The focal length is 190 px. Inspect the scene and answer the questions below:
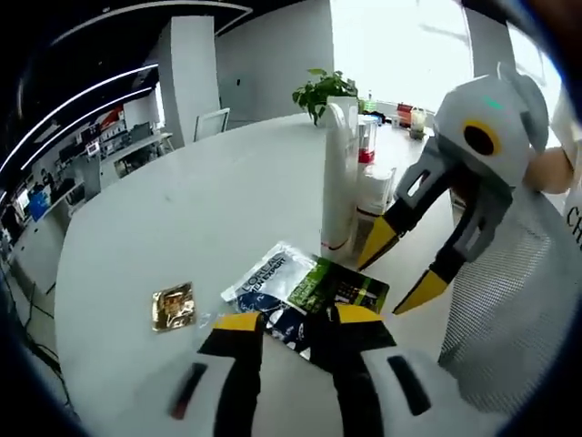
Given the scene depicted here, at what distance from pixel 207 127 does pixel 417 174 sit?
1273 millimetres

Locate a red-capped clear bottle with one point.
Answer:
(366,150)

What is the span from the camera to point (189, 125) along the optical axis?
2141 millimetres

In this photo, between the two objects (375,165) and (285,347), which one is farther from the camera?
(375,165)

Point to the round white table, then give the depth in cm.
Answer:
[182, 208], 36.0 cm

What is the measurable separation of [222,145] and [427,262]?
83.6cm

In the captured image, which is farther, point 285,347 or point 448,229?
point 448,229

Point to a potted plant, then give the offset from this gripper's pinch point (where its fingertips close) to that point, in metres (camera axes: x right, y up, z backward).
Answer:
[323, 89], offset (0.142, 0.687, -0.670)

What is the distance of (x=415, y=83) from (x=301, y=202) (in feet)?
7.750

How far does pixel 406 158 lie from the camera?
0.552m

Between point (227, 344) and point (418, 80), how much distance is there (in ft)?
8.493

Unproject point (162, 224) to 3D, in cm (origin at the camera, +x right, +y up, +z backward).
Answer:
(-26.7, -1.3, -32.0)

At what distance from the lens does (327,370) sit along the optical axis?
0.430 feet

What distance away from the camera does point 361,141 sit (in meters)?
0.182

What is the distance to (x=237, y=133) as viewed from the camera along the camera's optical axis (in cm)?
95.2

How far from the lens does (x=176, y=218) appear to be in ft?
1.100

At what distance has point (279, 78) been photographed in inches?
89.26

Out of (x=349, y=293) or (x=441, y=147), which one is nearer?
(x=441, y=147)

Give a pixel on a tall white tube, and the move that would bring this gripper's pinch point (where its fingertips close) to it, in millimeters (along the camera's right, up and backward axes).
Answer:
(338, 181), offset (40, 82, -37)

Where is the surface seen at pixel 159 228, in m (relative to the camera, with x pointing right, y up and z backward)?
(-0.269, -0.020, -0.312)

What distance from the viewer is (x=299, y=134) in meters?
0.815
